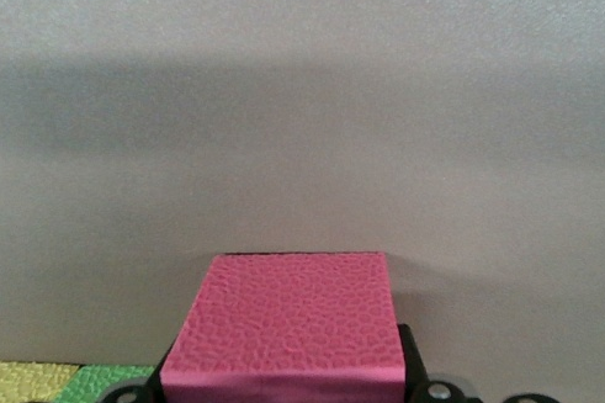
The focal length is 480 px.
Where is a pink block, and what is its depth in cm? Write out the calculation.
Location: (282, 370)
Endpoints: (168, 357), (402, 357)
Apparent size = 402 - 168 = 234 px
Actual size ≈ 5.9 cm
Distance from the camera = focal length · actual size / apparent size = 480 · 5.9 / 234 = 12.1 cm
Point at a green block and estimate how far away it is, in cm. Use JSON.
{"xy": [91, 381], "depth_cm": 18.1}
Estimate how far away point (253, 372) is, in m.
0.115
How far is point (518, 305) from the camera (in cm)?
17.1
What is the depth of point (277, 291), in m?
0.147
